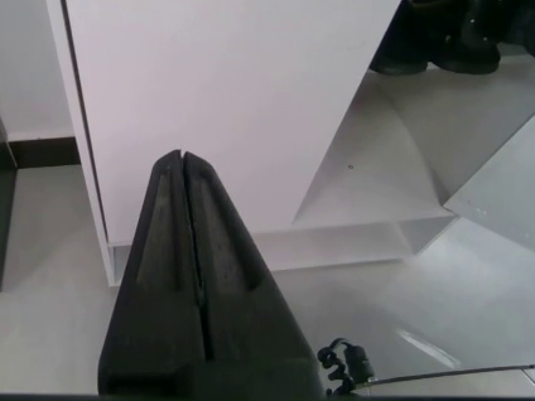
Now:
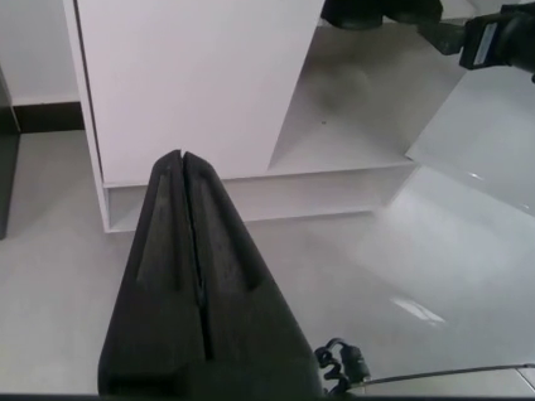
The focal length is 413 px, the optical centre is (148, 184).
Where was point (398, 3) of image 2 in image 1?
[449, 52]
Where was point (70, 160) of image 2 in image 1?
[70, 200]
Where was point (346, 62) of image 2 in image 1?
[372, 94]
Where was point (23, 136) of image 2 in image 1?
[20, 172]
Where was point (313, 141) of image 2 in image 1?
[340, 189]
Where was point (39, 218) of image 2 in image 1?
[37, 268]
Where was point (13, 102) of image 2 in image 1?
[8, 138]
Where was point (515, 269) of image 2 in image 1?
out of view
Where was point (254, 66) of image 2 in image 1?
[285, 125]
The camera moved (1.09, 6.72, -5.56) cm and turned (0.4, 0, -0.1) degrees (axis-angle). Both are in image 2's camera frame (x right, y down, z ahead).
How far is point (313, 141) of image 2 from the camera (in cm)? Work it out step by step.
Match in image 1: (340, 189)
Lens distortion: small
Corrected for the turn = (340, 189) rotated by (-0.4, 0, 0.1) degrees = (340, 192)
Disparity in y = 192 − 141 = 51 px
Pixels from centre = 192 − 184 = 8 px
Depth = (focal length × move down − pixels from centre × move ahead) / disparity = (413 × 6.72 − 8 × (-5.56)) / 51 = (2775.36 − (-44.48)) / 51 = 2819.84 / 51 = 55.3 cm
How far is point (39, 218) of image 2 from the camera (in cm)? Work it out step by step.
Match in image 1: (37, 268)
Lens distortion: small
Corrected for the turn = (37, 268) rotated by (-0.4, 0, 0.1) degrees = (37, 271)
Disparity in y = 271 − 218 = 53 px
Pixels from centre = 271 − 184 = 87 px
Depth = (focal length × move down − pixels from centre × move ahead) / disparity = (413 × 6.72 − 87 × (-5.56)) / 53 = (2775.36 − (-483.72)) / 53 = 3259.08 / 53 = 61.5 cm
